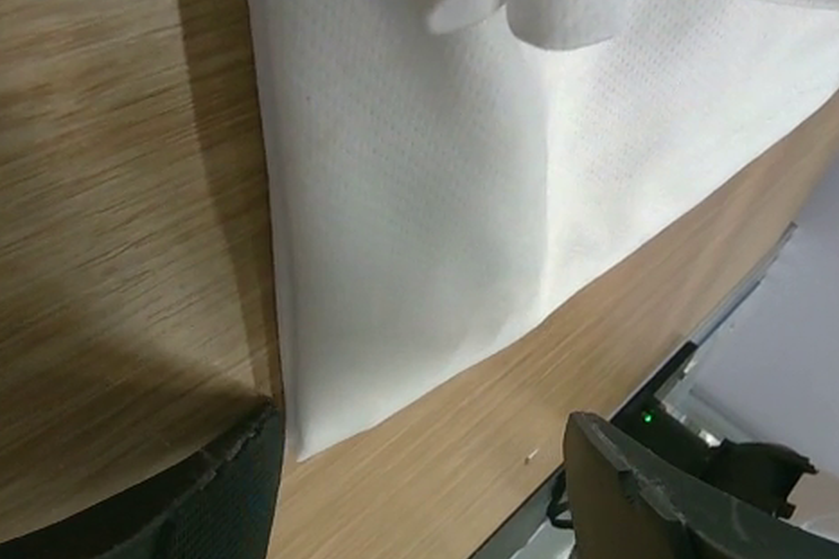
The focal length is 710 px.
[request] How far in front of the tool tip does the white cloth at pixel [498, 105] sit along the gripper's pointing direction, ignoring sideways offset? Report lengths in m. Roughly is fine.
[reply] 0.02 metres from the fingertips.
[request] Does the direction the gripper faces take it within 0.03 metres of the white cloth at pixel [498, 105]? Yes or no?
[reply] no
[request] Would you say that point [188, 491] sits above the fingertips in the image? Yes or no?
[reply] No.
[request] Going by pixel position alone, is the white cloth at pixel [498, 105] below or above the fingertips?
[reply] In the picture, the white cloth at pixel [498, 105] is above the fingertips.
